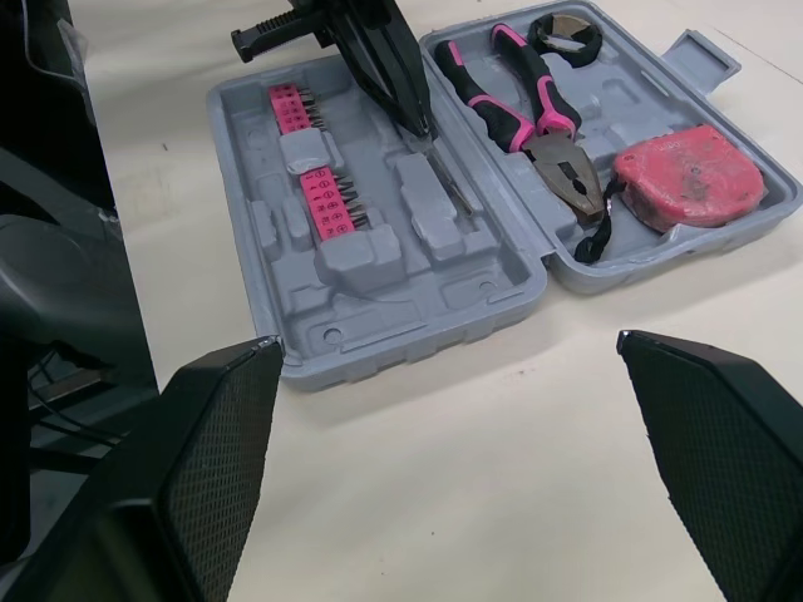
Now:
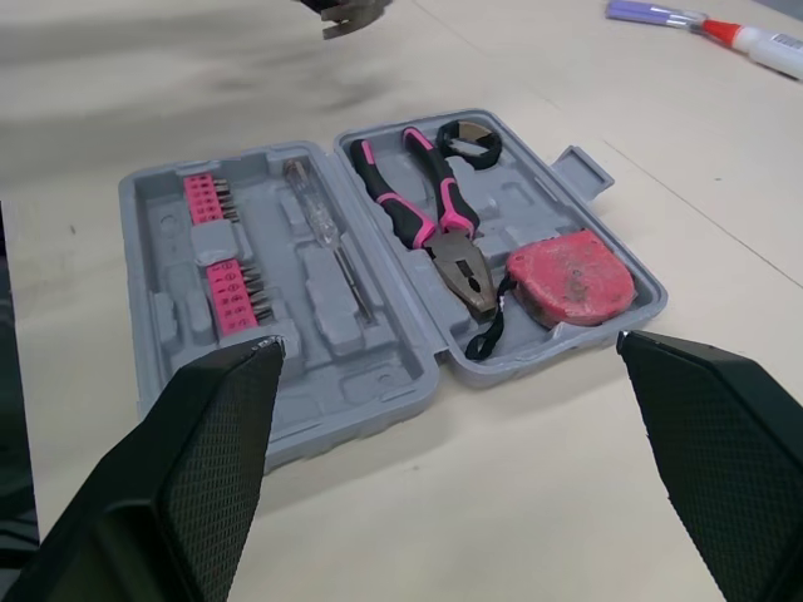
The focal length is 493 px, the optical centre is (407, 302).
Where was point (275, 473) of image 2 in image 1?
[381, 374]
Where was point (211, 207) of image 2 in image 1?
[298, 117]
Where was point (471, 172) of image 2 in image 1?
[568, 70]
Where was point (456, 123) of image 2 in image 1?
[549, 17]
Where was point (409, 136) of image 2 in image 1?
[499, 33]
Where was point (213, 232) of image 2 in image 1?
[303, 141]
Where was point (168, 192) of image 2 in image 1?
[253, 105]
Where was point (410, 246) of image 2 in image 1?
[507, 149]
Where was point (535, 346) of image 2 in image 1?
[648, 250]
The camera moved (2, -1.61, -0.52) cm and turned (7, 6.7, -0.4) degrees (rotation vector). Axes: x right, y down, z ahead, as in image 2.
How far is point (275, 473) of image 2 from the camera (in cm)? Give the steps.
Same point in image 1: (381, 374)
Lens distortion: small
Without the rotation = (381, 374) rotated by (-7, -6.7, 0.4) degrees = (320, 438)
Disparity in x = 320 - 275 = 45 px
Pixels from centre = 320 - 407 = -87 px
Depth = (focal length * move right - pixels from centre * move ahead) / disparity = (493 * 2 - (-87) * (-0.52)) / 45 = (986 - 45.24) / 45 = 940.76 / 45 = 20.9 cm
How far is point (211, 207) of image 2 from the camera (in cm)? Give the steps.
Same point in image 1: (298, 117)
Lens distortion: small
Without the rotation = (298, 117) rotated by (-7, -6.7, 0.4) degrees = (242, 177)
Disparity in x = 242 - 211 = 31 px
Pixels from centre = 242 - 407 = -165 px
Depth = (focal length * move right - pixels from centre * move ahead) / disparity = (493 * 2 - (-165) * (-0.52)) / 31 = (986 - 85.8) / 31 = 900.2 / 31 = 29.0 cm
